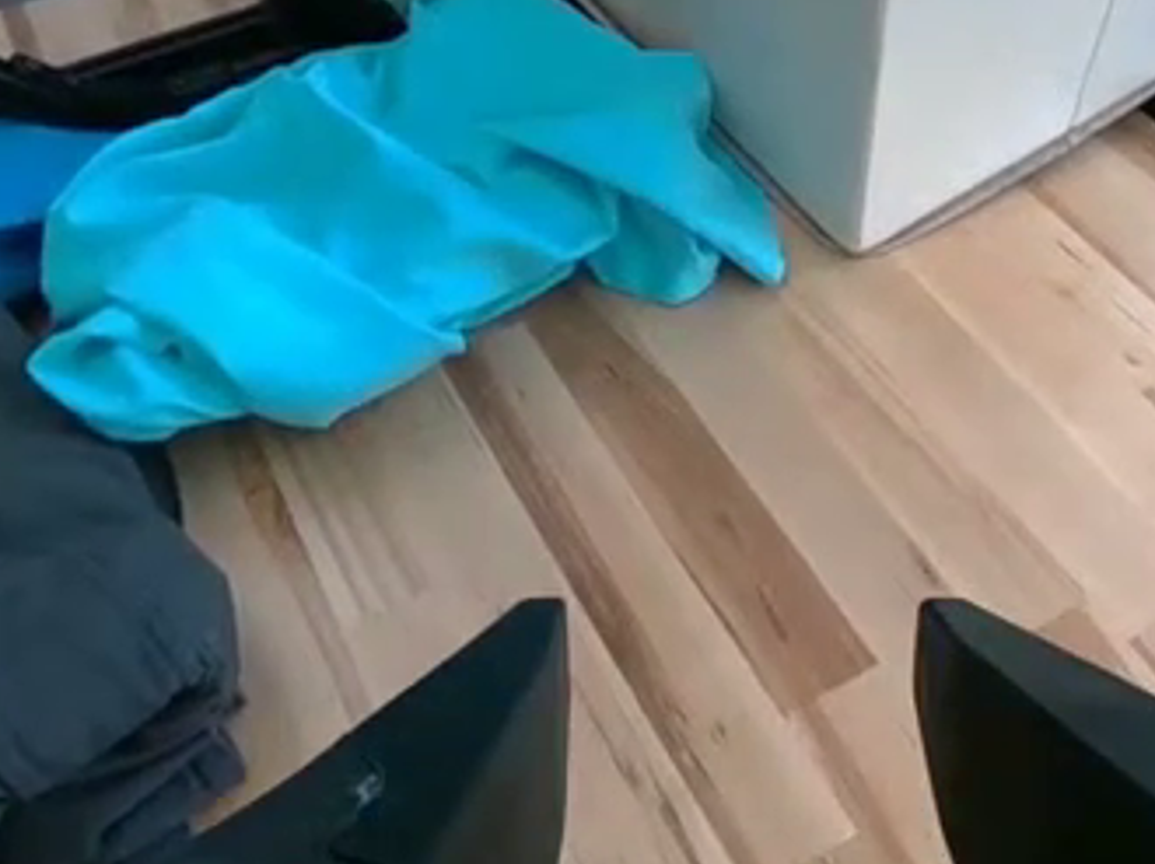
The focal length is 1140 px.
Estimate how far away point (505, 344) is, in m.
0.54
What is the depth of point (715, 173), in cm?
56.1
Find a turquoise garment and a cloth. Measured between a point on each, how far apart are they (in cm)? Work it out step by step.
Turquoise garment: pixel (299, 232), depth ≈ 50.0 cm
Cloth: pixel (1, 599), depth ≈ 37.3 cm
Difference across the image ≈ 15.8 cm
Depth difference = 50.0 - 37.3 = 12.7 cm
Straight-line distance = sqrt(difference across the image^2 + depth difference^2) = sqrt(15.8^2 + 12.7^2) = 20.3 cm
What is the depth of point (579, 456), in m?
0.50
